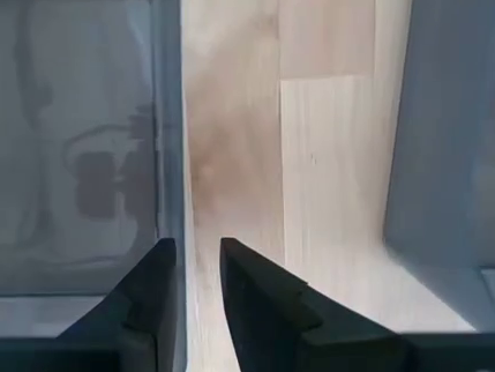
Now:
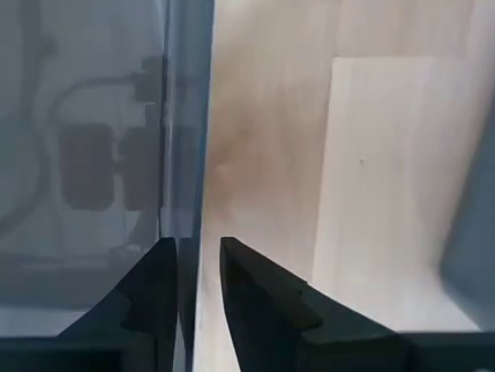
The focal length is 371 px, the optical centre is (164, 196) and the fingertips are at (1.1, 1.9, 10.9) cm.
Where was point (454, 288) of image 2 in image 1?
[397, 254]
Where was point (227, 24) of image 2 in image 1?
[197, 61]
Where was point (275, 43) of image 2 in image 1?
[235, 72]
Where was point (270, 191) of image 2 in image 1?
[244, 187]
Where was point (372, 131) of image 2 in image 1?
[316, 133]
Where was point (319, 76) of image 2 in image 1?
[271, 95]
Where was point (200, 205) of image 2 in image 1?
[183, 208]
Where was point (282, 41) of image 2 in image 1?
[240, 70]
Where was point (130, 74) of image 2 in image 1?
[127, 118]
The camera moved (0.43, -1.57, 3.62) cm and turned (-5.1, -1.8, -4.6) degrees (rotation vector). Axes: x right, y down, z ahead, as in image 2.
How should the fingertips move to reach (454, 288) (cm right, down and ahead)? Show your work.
In image 1: (397, 254)
Lens distortion: small
With the camera's turn undone = (397, 254) rotated by (5.1, 1.8, 4.6) degrees = (406, 240)
Shift in x = 406 - 454 = -48 px
Pixels from centre = 406 - 164 = 242 px
Depth = (focal length * move right - pixels from centre * move ahead) / shift = (371 * 0.43 - 242 * 3.62) / (-48) = (159.53 - 876.04) / (-48) = -716.51 / (-48) = 14.9 cm
Right of the camera ~ 11.8 cm
Down from the camera ~ 3.7 cm
From the fingertips = (right, down, depth) - fingertips = (11.8, 3.7, 14.9) - (1.1, 1.9, 10.9) = (10.7, 1.8, 4.0) cm
If I closed now, would that point be between the fingertips? no
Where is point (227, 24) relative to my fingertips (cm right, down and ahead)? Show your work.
In image 1: (197, 61)
Lens distortion: small
With the camera's turn undone = (197, 61) rotated by (5.1, 1.8, 4.6) degrees = (223, 25)
Shift in x = 223 - 227 = -4 px, too small to triangulate
Depth ~ 13.7 cm
Right of the camera = (x - centre x) * depth / focal length = (227 - 164) * 13.7 / 371 = 2.3 cm
Down from the camera = (y - centre y) * depth / focal length = (24 - 196) * 13.7 / 371 = -6.4 cm
From the fingertips = (right, down, depth) - fingertips = (2.3, -6.4, 13.7) - (1.1, 1.9, 10.9) = (1.2, -8.3, 2.8) cm
If I closed now, would that point be between the fingertips? no
